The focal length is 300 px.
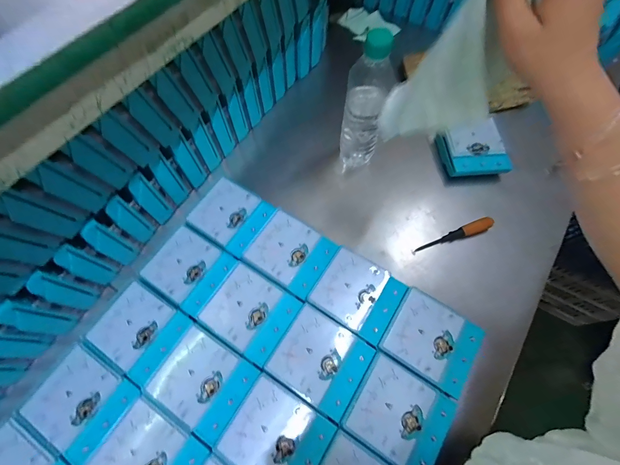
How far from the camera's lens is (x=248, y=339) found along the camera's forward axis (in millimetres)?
393

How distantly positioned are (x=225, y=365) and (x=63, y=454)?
0.672 feet

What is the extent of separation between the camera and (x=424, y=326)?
400mm

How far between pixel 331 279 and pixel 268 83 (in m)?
0.39

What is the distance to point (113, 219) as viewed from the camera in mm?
408

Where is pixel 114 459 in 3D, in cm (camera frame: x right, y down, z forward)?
(-22.7, 26.3, 34.3)

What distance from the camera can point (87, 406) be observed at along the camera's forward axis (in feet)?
1.20

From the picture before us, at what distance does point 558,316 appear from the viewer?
3.981 feet

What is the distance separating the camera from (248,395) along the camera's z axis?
1.217 ft

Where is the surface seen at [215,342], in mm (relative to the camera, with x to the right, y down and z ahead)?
(-125, 145, 392)

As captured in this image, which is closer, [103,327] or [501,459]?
[501,459]

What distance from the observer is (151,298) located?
0.41 m

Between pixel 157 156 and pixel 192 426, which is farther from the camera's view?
pixel 157 156

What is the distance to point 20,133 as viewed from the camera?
218mm

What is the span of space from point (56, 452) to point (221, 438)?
0.19m

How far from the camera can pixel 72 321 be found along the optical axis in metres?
0.43

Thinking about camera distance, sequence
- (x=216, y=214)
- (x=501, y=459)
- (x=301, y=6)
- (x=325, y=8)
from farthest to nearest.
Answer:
(x=325, y=8) > (x=301, y=6) > (x=216, y=214) > (x=501, y=459)

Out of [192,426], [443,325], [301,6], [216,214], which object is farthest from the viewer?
[301,6]

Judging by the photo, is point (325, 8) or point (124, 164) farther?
point (325, 8)

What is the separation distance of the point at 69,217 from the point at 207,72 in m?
0.26

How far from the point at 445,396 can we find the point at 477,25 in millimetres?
394

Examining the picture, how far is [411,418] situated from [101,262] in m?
0.47

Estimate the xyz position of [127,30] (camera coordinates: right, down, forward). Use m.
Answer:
(-0.148, -0.163, 0.239)
